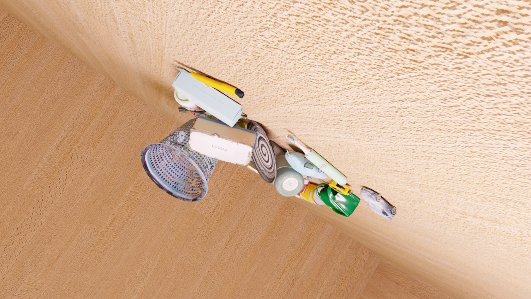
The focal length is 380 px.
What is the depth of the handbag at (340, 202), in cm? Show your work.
Opposite edges: (315, 190), (357, 205)
Physical size across the view ≈ 13.9 cm
Apparent size = sqrt((357 - 315)^2 + (205 - 190)^2) = 45 px
Depth = focal length * physical size / apparent size = 380 * 13.9 / 45 = 117.4 cm
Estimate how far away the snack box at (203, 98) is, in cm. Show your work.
Opposite edges: (175, 78), (239, 118)
Physical size across the view ≈ 18.7 cm
Apparent size = sqrt((239 - 175)^2 + (118 - 78)^2) = 75 px
Depth = focal length * physical size / apparent size = 380 * 18.7 / 75 = 94.7 cm
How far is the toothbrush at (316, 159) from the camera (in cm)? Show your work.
Opposite edges: (286, 134), (346, 183)
Physical size across the view ≈ 18.5 cm
Apparent size = sqrt((346 - 286)^2 + (183 - 134)^2) = 77 px
Depth = focal length * physical size / apparent size = 380 * 18.5 / 77 = 91.3 cm
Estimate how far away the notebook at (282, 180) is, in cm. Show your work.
Opposite edges: (250, 165), (288, 197)
Physical size across the view ≈ 18.1 cm
Apparent size = sqrt((288 - 250)^2 + (197 - 165)^2) = 50 px
Depth = focal length * physical size / apparent size = 380 * 18.1 / 50 = 137.6 cm
